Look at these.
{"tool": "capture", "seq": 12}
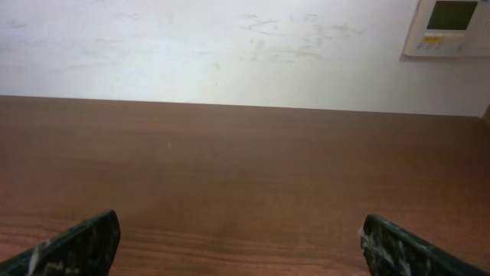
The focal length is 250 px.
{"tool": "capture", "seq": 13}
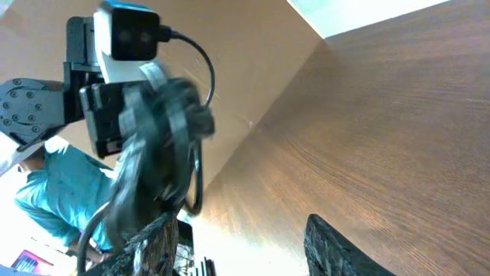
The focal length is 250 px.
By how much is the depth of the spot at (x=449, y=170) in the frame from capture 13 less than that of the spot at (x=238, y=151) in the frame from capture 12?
15.5 cm
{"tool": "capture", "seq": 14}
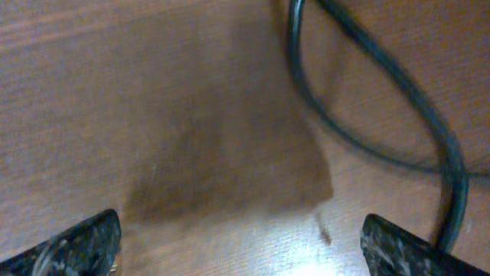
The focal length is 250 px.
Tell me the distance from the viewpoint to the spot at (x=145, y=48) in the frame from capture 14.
9.7 cm
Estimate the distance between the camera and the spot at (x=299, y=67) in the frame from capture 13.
91.6 cm
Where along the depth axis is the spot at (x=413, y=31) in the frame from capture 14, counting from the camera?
11.0 cm
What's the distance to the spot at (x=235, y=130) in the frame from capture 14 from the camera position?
10.3 cm
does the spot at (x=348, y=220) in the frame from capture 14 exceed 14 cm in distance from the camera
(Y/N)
N
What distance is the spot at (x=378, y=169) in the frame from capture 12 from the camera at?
41.1 cm
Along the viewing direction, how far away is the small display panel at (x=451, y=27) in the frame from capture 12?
50.2 cm
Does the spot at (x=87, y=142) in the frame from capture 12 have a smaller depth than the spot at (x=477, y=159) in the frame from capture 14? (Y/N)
N
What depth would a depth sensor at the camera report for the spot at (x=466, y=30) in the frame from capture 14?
11.3 cm
